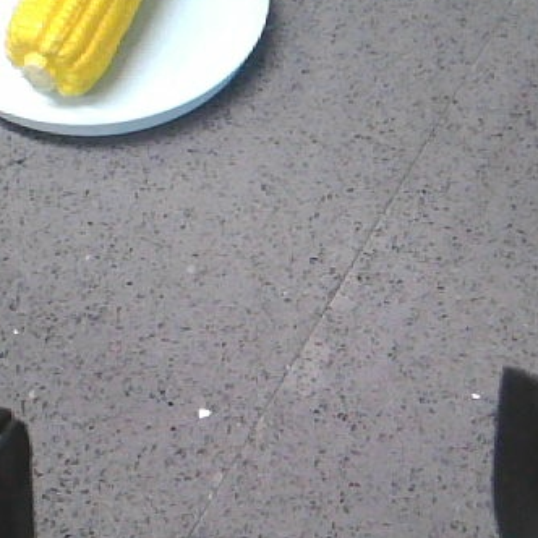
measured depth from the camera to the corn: 14.7 inches.
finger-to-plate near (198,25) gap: 14.0 inches.
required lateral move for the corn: Left.
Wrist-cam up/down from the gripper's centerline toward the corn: Up.
